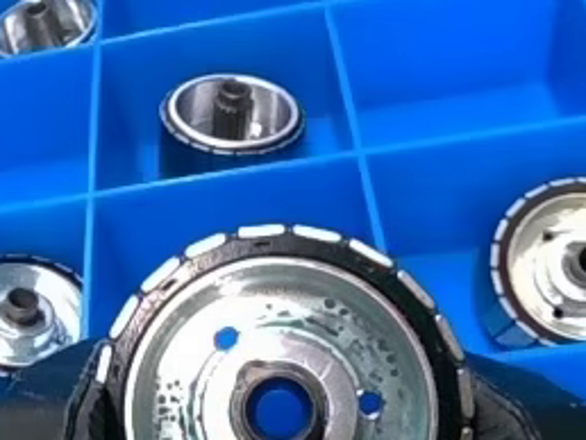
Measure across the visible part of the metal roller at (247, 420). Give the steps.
Real size ≈ 3.6 cm
Endpoints: (123, 438), (472, 388)
Size in the image = √((472 − 123)² + (438 − 388)²) = 353 px
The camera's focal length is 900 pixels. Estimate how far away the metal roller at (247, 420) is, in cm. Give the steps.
Depth = focal length × real size ÷ size in the image = 900 × 3.6 ÷ 353 = 9.2 cm
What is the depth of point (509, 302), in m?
0.163
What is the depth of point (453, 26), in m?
0.199
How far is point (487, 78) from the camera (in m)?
0.206
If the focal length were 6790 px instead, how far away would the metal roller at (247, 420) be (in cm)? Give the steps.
Depth = focal length × real size ÷ size in the image = 6790 × 3.6 ÷ 353 = 69.2 cm
